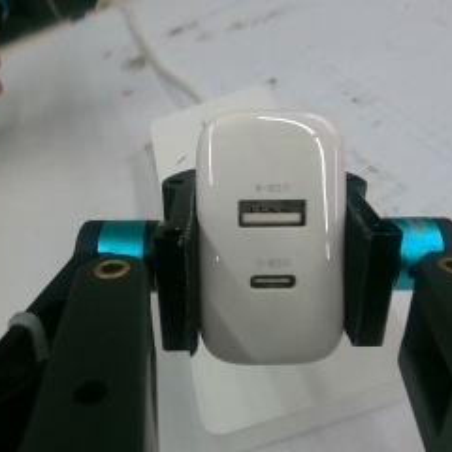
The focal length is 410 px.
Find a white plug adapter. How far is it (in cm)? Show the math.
Location: (270, 155)
Opposite edges: (271, 112), (271, 362)
Size in pixels = 362 - 112 = 250 px
Real size ≈ 5.7 cm
Depth = focal length * real size / size in pixels = 410 * 5.7 / 250 = 9.3 cm
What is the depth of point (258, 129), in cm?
9.1
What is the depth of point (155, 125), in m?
0.29
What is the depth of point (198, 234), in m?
0.09
